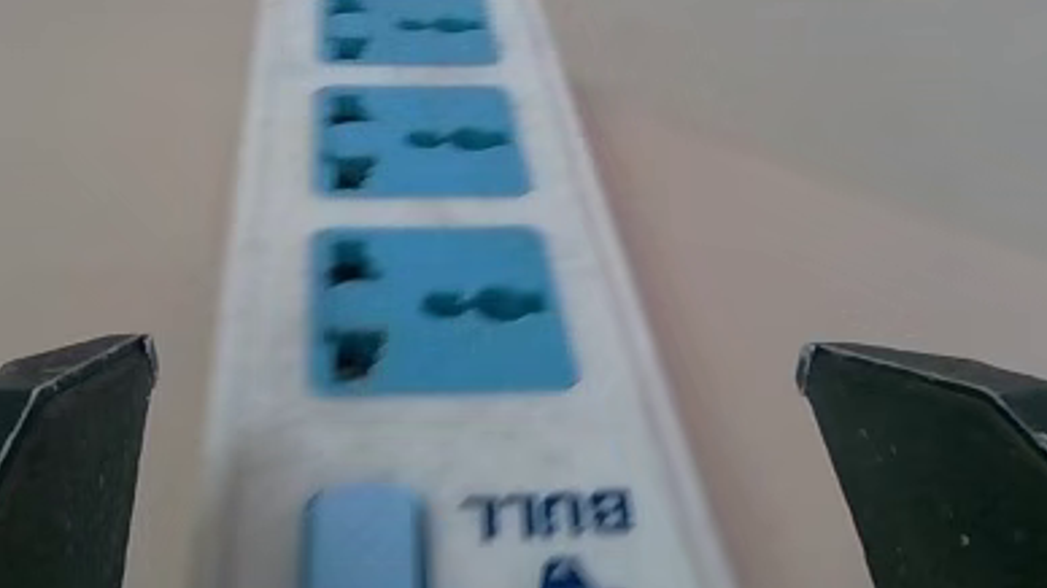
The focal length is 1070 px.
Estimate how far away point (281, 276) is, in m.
0.15
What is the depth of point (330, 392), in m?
0.14
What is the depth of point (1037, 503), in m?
0.07
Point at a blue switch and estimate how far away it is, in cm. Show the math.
Location: (365, 530)
Endpoints: (300, 569), (425, 569)
Size in pixels = 425 - 300 = 125 px
Real size ≈ 1.3 cm
Distance from the camera = focal length × real size / size in pixels = 1070 × 1.3 / 125 = 11.1 cm
